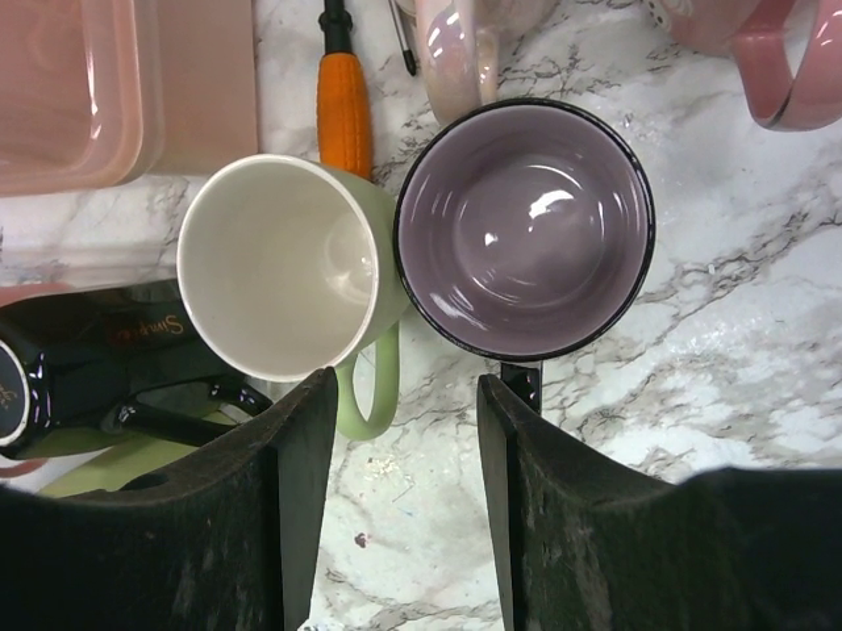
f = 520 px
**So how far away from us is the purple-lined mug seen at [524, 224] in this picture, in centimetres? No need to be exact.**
It's about 25 centimetres away.

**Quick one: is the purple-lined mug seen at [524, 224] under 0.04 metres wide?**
No

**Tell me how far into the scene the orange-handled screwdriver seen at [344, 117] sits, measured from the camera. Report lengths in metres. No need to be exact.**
The orange-handled screwdriver seen at [344, 117] sits about 0.25 metres away.

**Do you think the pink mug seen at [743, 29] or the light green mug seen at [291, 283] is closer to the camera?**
It's the pink mug.

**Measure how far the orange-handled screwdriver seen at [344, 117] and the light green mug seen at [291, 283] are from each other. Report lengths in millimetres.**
About 84 millimetres.

